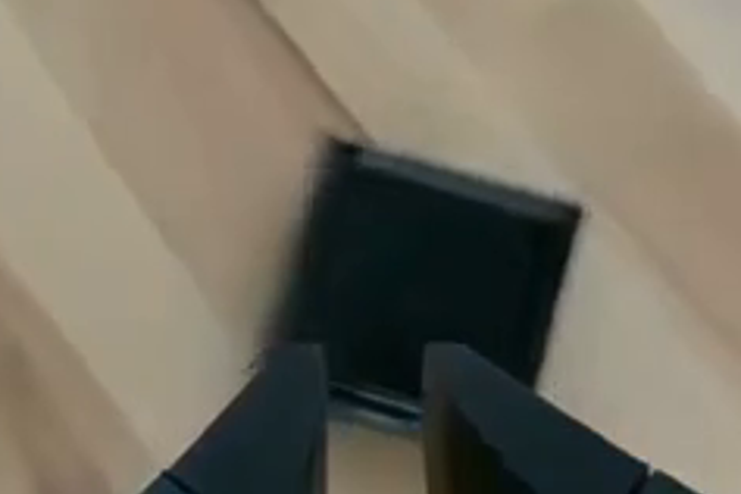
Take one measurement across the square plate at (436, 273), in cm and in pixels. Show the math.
True size ≈ 6.0 cm
Opposite edges: (294, 256), (547, 328)
Apparent size = √((547 − 294)² + (328 − 256)²) = 263 px
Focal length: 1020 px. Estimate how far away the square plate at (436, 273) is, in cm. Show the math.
Distance = focal length × true size / apparent size = 1020 × 6.0 / 263 = 23.3 cm
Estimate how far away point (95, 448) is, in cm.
24.6
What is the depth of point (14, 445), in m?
0.25
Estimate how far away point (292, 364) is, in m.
0.10
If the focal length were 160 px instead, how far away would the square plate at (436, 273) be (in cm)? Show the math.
Distance = focal length × true size / apparent size = 160 × 6.0 / 263 = 3.7 cm
